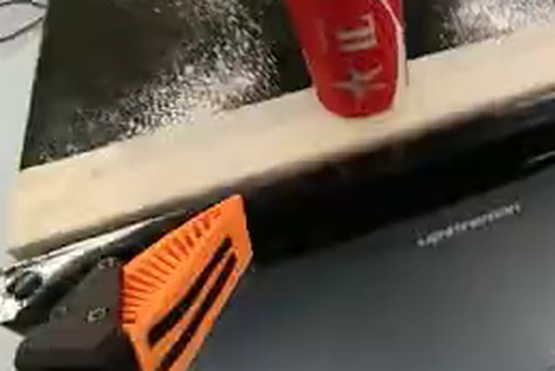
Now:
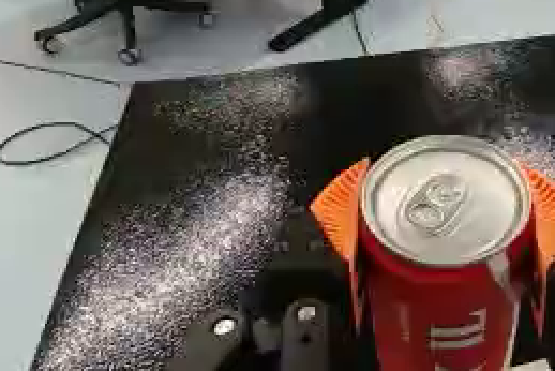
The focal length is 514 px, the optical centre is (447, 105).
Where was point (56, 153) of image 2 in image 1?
[16, 31]
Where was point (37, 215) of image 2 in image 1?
[15, 89]
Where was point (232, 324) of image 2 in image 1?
moved
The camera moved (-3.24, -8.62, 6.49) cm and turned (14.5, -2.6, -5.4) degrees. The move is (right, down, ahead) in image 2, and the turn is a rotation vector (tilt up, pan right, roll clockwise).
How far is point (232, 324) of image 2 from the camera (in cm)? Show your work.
Same point in image 1: it moved, so can't triangulate
Depth ≈ 12.6 cm
